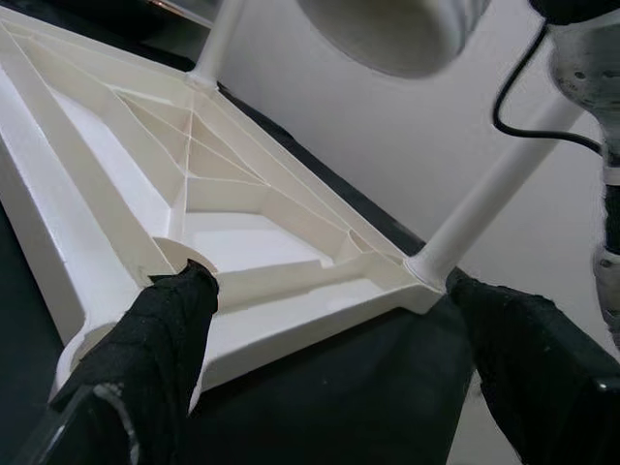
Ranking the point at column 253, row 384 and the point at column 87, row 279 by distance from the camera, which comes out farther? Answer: point at column 253, row 384
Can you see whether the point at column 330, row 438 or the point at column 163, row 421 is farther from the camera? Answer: point at column 330, row 438
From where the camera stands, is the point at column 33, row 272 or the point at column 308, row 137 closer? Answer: point at column 33, row 272
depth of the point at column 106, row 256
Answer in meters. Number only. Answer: 0.178
